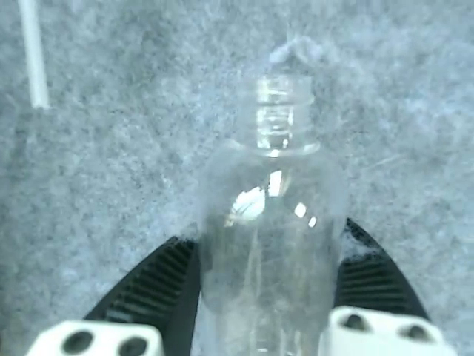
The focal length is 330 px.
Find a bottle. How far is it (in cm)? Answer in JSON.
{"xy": [275, 196], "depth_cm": 10.1}
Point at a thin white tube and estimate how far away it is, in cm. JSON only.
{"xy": [37, 81], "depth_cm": 10.6}
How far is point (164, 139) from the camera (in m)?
0.11
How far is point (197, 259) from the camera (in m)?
0.11
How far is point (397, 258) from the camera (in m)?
0.12
